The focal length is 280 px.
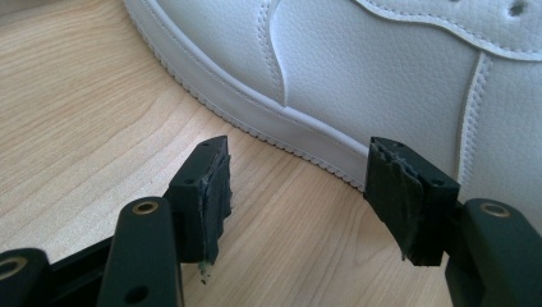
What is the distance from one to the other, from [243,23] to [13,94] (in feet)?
0.345

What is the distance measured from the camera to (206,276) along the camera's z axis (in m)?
0.116

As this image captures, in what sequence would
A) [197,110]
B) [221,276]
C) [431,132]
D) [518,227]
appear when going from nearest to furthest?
[518,227], [431,132], [221,276], [197,110]

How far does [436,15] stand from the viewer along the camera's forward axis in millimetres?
93

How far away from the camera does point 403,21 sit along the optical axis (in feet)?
0.318

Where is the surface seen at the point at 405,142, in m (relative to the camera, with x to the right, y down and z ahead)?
(0.049, -0.004, 0.100)

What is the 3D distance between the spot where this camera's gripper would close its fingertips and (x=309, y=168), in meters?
0.041

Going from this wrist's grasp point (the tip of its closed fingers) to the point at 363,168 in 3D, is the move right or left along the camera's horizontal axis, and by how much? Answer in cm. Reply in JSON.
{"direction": "right", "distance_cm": 3.2}

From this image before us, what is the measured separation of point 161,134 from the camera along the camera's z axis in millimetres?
133

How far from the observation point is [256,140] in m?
0.147

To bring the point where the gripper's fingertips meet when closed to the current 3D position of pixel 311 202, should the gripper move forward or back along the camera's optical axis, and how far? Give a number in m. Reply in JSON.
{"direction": "forward", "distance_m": 0.032}

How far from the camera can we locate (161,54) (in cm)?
14.0

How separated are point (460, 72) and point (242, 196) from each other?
3.99 inches

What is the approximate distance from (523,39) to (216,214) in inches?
4.29

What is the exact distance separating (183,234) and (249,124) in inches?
3.10

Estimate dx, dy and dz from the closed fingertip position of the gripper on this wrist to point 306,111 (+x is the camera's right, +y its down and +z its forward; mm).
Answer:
(6, -21, 16)

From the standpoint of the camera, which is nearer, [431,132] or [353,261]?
[431,132]

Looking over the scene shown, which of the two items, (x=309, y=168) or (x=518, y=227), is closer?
(x=518, y=227)

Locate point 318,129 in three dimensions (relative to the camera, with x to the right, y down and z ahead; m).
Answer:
(0.022, -0.011, 0.130)

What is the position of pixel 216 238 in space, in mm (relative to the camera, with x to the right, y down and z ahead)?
(-16, 26, 83)

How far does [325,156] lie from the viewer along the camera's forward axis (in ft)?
0.470

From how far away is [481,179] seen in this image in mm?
93

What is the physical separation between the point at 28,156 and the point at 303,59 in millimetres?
121

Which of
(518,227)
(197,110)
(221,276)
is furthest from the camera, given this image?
(197,110)

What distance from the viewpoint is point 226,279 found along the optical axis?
0.388 feet

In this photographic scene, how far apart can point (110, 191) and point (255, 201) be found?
0.063m

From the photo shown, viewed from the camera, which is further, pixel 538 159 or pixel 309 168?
pixel 309 168
